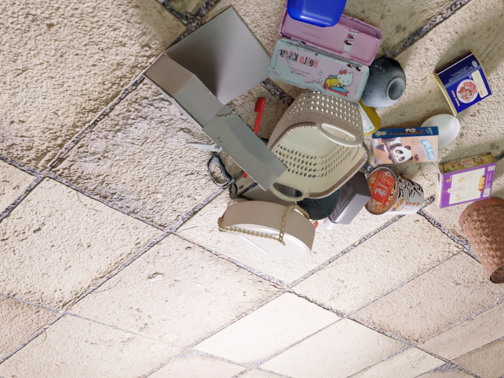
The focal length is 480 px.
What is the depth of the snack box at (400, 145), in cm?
113.4
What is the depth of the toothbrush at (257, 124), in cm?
106.8
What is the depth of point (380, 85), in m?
0.960
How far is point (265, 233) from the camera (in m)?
1.105
